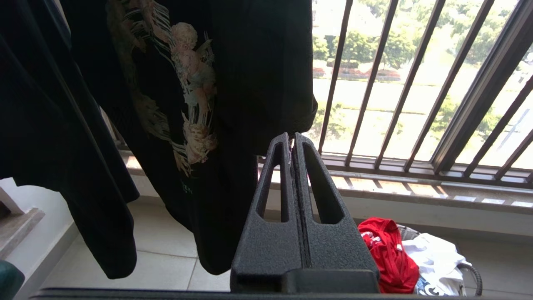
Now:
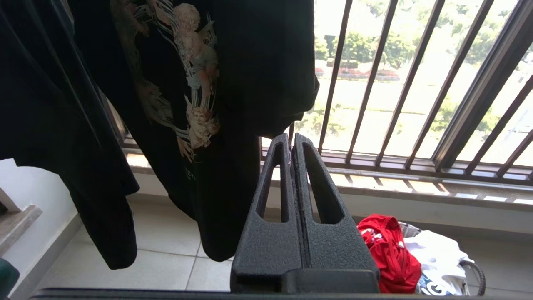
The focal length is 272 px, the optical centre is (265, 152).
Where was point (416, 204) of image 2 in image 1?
[415, 206]
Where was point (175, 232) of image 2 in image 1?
[176, 234]
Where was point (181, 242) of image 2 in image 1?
[182, 244]
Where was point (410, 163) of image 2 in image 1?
[409, 166]
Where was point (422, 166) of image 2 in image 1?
[420, 169]
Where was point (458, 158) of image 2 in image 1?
[457, 161]
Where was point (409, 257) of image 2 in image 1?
[407, 260]
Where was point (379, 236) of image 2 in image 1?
[378, 239]
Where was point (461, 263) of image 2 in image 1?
[459, 266]
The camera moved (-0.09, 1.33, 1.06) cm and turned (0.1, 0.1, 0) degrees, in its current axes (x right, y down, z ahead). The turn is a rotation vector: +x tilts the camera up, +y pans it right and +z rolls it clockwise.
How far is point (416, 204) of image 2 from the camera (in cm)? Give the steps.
Match in image 1: (415, 206)
Lens distortion: small
With the camera's turn undone = (415, 206) rotated by (-0.1, -0.1, 0) degrees = (414, 206)
Shift in x = 414 - 416 = -2 px, too small to triangulate
Depth ≈ 113.2 cm
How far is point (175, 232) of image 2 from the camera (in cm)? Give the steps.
Match in image 1: (176, 234)
Lens distortion: small
With the camera's turn undone = (176, 234) rotated by (-0.1, -0.1, 0) degrees = (175, 235)
Shift in y = 235 - 232 = 3 px, too small to triangulate
Depth ≈ 123.4 cm
